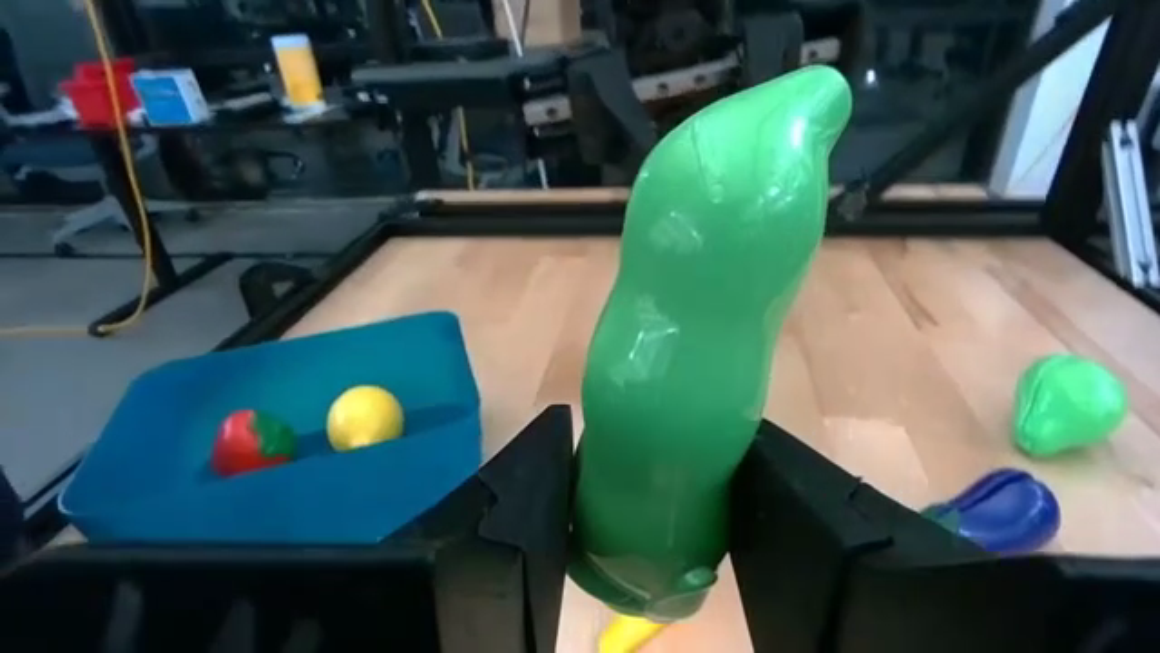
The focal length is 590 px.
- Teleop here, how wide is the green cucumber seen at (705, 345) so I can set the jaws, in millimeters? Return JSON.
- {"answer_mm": 25}
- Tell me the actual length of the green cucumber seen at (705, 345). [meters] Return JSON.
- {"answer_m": 0.083}
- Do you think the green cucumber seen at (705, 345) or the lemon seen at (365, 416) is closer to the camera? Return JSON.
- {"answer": "green cucumber"}
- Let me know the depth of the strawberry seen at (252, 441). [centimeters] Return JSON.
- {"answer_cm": 32.2}
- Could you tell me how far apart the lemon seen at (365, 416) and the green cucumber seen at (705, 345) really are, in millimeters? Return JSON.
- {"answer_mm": 298}
